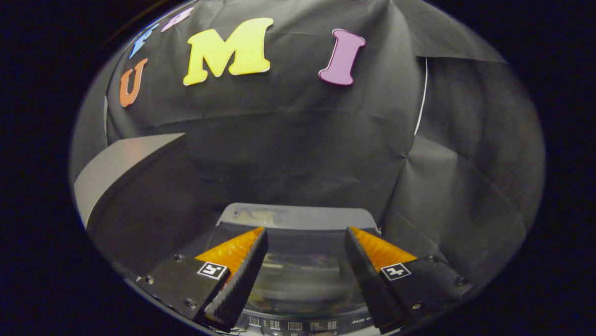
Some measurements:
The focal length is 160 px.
Please estimate how far the spot at column 435, row 158 lies from the spot at column 405, row 207. Measure in meters. No need to be exact. Leave out the unit. -> 0.23
Please compute the straight-line distance between the spot at column 201, row 111 and the spot at column 215, row 98. Measure in meters. No need to be exact. Leave out the unit. -> 0.06
Is the spot at column 431, row 166 at less than 0.2 m from the camera? -> no
